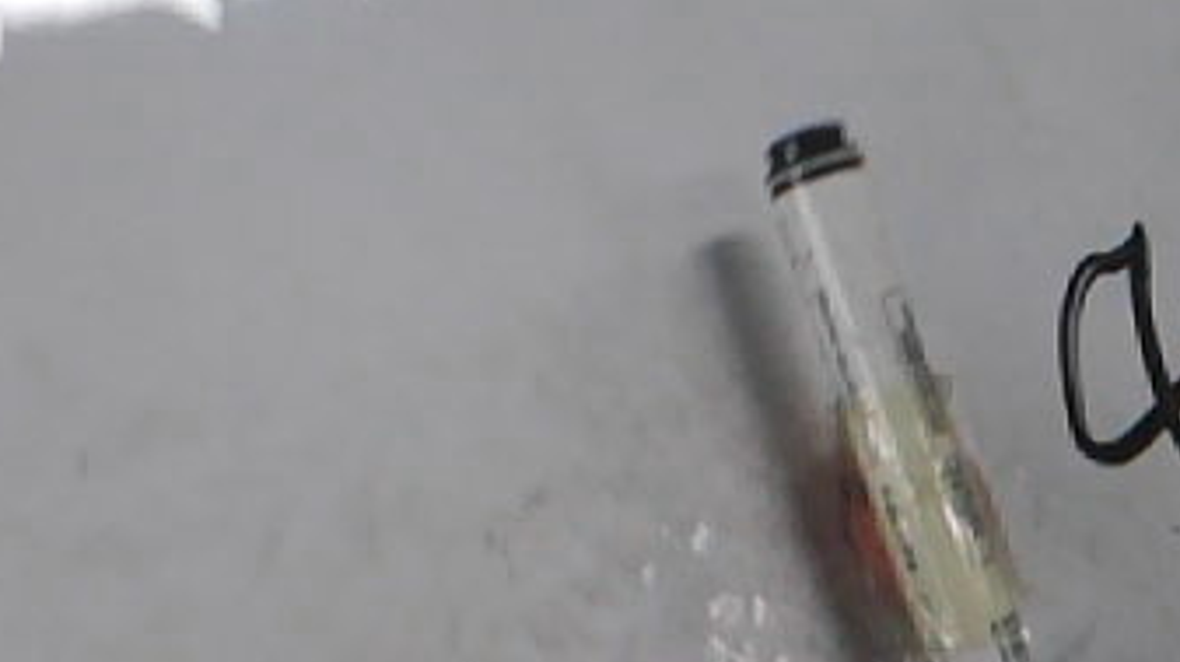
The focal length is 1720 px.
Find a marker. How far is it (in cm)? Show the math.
Location: (943, 537)
Opposite edges: (892, 581), (1001, 542)
Apparent size = sqrt((1001 - 892)**2 + (581 - 542)**2) = 116 px
Actual size ~ 1.8 cm
Depth = focal length * actual size / apparent size = 1720 * 1.8 / 116 = 26.7 cm
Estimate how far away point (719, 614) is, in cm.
27.3
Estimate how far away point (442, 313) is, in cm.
26.5
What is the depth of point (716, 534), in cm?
27.8
